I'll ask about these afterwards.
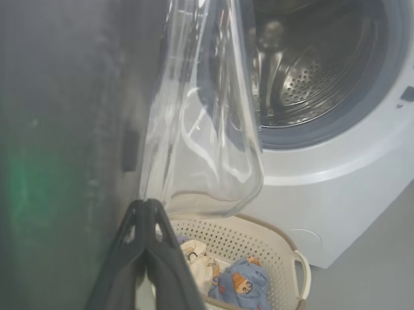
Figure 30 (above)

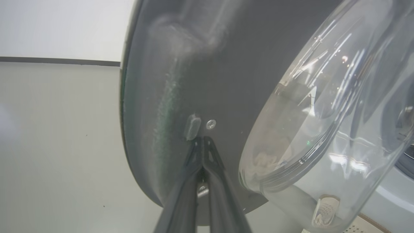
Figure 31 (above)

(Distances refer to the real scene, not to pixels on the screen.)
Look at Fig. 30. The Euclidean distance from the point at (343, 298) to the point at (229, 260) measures 0.277 m.
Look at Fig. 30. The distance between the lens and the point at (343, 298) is 0.689 m.
